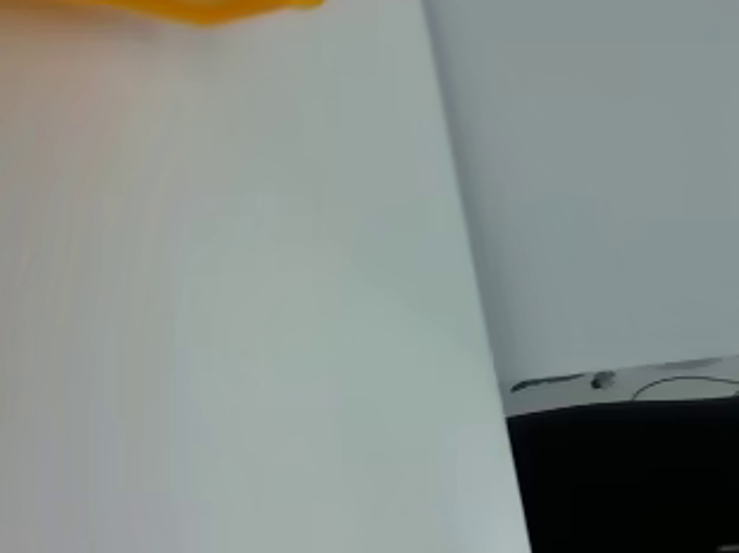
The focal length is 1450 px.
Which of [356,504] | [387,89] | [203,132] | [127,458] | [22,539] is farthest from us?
[387,89]

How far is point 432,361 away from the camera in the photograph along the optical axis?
686 mm

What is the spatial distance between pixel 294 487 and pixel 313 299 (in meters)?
0.081

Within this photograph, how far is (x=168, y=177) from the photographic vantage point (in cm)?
47.5

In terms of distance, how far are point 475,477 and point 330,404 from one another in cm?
17.3

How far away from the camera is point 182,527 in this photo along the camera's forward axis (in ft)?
1.463

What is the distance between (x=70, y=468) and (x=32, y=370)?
0.099 feet

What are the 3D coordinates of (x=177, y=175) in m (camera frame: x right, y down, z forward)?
(-0.064, -0.034, 0.481)

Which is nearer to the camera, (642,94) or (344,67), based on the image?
(344,67)

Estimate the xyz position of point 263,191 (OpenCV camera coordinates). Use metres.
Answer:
(-0.040, -0.032, 0.541)

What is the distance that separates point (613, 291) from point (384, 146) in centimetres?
17.0

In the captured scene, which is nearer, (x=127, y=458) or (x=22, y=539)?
(x=22, y=539)

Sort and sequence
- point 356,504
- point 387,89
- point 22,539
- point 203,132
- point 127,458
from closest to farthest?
point 22,539
point 127,458
point 203,132
point 356,504
point 387,89

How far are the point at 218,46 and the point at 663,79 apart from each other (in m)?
0.300

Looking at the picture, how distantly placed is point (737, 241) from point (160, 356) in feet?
1.279

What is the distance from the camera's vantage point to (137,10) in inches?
16.31

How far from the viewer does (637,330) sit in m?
0.771

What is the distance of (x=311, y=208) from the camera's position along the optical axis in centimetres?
58.2

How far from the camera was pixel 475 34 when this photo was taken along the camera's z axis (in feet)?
2.556

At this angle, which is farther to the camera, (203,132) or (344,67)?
(344,67)

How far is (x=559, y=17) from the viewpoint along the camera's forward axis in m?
0.762

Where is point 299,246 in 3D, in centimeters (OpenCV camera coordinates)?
(-2.7, -1.2, 56.3)

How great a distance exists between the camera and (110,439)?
16.39 inches
